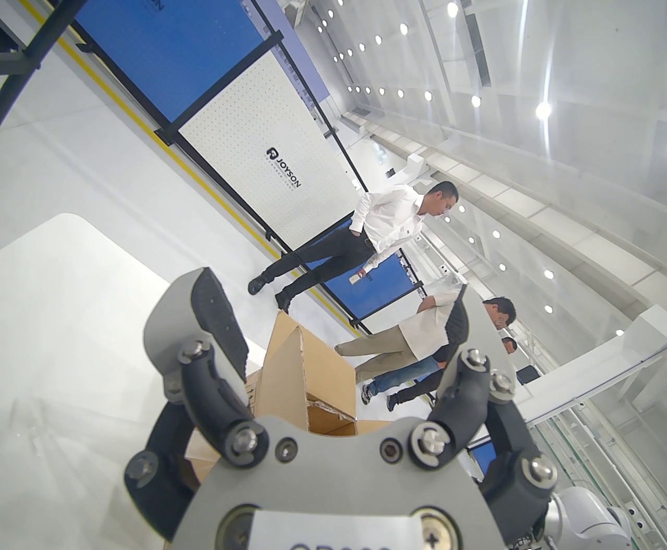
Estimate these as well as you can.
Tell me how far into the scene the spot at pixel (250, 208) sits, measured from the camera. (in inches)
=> Depth: 98.0 in.
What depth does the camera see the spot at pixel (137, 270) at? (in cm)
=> Around 47.9 cm.
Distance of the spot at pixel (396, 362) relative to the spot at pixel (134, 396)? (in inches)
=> It's about 90.0 in.
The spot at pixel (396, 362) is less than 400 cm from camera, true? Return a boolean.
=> True
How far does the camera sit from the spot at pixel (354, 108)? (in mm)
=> Maybe 6425 mm.
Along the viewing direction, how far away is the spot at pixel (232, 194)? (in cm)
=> The spot at pixel (232, 194) sits about 238.7 cm away.
